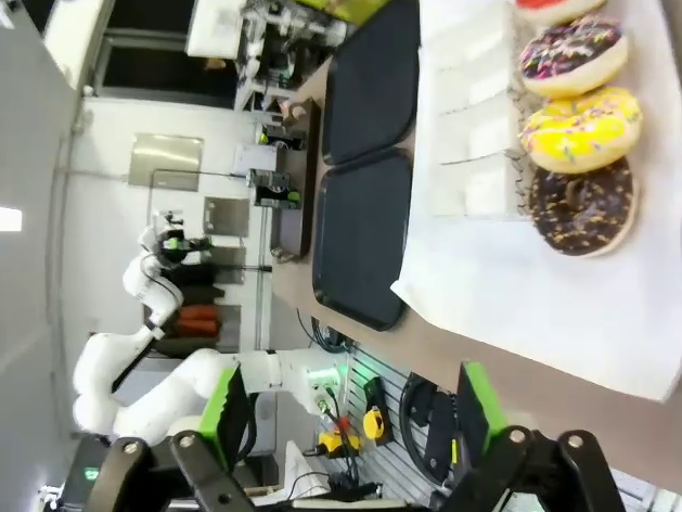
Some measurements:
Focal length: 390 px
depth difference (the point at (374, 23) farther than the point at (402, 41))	83 millimeters
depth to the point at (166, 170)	3941 millimeters
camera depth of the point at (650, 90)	203 millimeters
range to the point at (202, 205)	4103 millimeters
